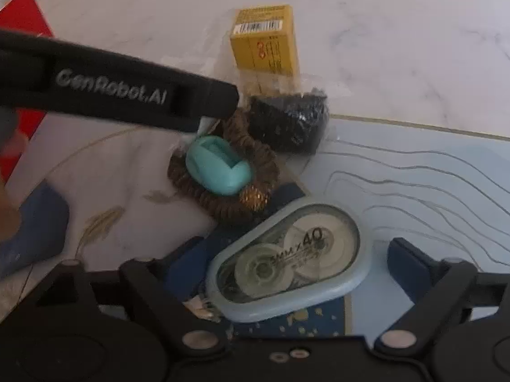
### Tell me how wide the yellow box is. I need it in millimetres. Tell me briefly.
Probably around 33 mm.

